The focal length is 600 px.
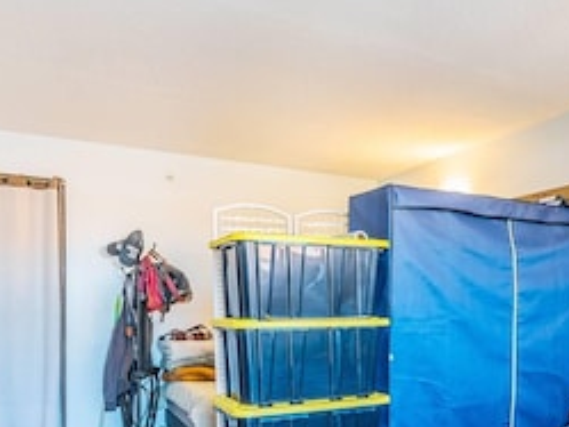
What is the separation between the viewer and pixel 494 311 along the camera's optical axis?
3018 millimetres

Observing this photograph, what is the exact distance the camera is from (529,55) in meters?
2.95

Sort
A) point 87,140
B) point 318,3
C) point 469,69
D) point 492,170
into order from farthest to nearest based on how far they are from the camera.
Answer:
point 87,140 > point 492,170 > point 469,69 > point 318,3

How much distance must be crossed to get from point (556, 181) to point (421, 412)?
1899 mm

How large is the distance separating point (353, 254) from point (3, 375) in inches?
132

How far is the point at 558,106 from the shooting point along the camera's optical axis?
3637 mm

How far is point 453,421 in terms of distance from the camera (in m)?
2.86

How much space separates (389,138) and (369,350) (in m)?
2.17

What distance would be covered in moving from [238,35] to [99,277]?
9.60 feet

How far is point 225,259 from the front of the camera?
2969 millimetres

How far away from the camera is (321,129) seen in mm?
4482

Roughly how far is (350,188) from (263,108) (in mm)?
2263

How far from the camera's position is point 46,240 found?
5224 millimetres

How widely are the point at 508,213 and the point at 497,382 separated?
35.9 inches

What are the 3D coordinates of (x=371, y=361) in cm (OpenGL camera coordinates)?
(42, -72, -285)

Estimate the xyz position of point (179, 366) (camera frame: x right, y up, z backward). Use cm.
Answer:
(-79, -123, -492)

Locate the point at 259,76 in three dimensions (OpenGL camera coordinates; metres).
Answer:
(-0.09, 0.71, -3.56)

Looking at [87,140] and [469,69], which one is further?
[87,140]

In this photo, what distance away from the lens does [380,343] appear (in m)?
2.85

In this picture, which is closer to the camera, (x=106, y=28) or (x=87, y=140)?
(x=106, y=28)

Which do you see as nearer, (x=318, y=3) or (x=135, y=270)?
(x=318, y=3)

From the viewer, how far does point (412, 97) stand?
12.1 ft

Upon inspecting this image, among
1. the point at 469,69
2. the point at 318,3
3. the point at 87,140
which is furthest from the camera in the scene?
the point at 87,140
